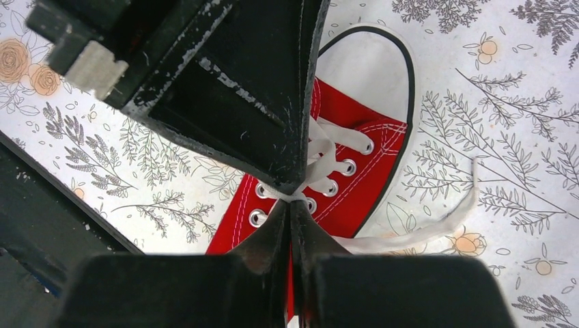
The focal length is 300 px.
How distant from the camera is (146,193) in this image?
0.770ft

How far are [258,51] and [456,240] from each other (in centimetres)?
18.3

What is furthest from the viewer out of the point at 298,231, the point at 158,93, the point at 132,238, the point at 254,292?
the point at 132,238

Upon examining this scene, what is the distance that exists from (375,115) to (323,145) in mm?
35

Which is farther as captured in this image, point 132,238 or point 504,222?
point 132,238

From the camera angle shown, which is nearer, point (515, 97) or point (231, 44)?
point (231, 44)

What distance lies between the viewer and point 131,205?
0.24 m

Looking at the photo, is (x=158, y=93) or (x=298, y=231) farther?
(x=298, y=231)

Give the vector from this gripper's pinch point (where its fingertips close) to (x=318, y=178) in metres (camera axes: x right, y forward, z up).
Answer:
(0.015, 0.016, 0.012)

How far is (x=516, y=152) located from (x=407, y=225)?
0.284 ft

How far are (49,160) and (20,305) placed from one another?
12.3 cm

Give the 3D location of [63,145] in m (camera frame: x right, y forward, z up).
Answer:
(-0.194, 0.247, 0.019)

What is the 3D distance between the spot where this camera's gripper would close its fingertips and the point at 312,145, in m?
0.04

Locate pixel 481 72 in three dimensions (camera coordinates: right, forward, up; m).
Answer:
(0.129, 0.199, 0.064)

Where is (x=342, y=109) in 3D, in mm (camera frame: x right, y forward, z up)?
(29, 171, 33)

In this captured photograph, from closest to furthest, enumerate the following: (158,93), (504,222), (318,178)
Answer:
(158,93)
(318,178)
(504,222)

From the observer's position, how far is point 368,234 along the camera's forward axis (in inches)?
8.21

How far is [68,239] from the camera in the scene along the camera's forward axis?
0.24 m

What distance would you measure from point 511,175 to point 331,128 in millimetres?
130

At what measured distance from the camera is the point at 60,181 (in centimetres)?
24.7

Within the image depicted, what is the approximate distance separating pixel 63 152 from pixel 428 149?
291 millimetres

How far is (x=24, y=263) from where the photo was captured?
247mm

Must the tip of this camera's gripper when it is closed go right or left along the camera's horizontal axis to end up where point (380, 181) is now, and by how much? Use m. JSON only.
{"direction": "right", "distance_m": 0.053}

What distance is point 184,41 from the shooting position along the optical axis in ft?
0.24

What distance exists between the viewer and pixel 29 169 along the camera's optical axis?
252 millimetres

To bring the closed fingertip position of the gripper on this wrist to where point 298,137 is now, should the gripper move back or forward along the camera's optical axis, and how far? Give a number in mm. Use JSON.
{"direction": "back", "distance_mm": 29}

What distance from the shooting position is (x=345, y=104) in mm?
170
